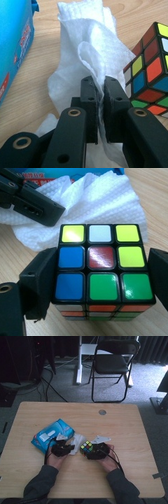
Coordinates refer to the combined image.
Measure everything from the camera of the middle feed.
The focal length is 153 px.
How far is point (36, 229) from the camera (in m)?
0.147
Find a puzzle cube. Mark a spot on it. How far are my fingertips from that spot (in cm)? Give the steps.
Where the fingertips would meet: at (99, 260), depth ≈ 11.2 cm
Puzzle cube: at (100, 259), depth ≈ 8.3 cm
Ahead = object depth - fingertip depth = 8.3 - 11.2 = -2.9 cm
Right of the fingertips ≈ -0.2 cm
Down from the fingertips ≈ -0.2 cm
Total distance = √(ahead² + right² + down²) = √((-2.9)² + (-0.2)² + (-0.2)²) = 2.9 cm
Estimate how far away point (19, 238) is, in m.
0.147
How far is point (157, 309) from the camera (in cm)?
12.9
